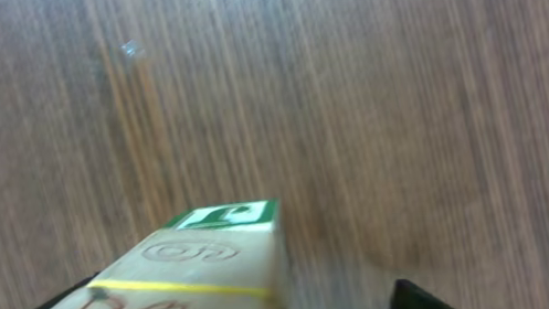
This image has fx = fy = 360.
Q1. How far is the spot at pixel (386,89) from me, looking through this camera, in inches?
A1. Estimated at 4.3 in.

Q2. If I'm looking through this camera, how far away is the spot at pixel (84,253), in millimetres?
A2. That's 115 mm.

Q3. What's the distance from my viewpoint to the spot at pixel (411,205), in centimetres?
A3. 11.0 cm.

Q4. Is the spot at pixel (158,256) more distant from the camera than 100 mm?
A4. Nope

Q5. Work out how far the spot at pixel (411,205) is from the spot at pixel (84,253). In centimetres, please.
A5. I get 10.7 cm.

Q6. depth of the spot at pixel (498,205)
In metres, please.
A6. It's 0.111 m away.

